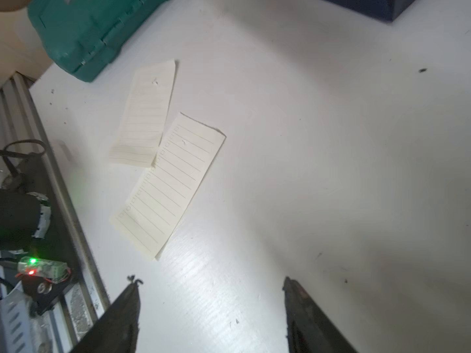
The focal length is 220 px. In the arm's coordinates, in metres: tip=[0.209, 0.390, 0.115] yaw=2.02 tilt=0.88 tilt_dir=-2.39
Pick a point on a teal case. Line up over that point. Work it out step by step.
Teal case: at (86, 15)
Going straight down, the gripper lands at: (250, 279)
Error right in the picture ≈ -0.199 m
Error up in the picture ≈ 0.309 m
Picture right, in the arm's axes = (cos(yaw), sin(yaw)) = (cos(2.02), sin(2.02)) = (-0.434, 0.901)
Picture up, in the arm's axes = (-sin(yaw), cos(yaw)) = (-0.901, -0.434)
Move = error right × picture right + error up × picture up = -0.199 × (-0.434, 0.901) + 0.309 × (-0.901, -0.434) = (-0.192, -0.313) m
Goal = tip + move = (0.209, 0.390) + (-0.192, -0.313) = (0.017, 0.077) m
Length of the move = √((-0.192)² + (-0.313)²) = 0.367 m
Lined up to begin with (within 0.02 m)? 0.367 ≥ 0.02, so no
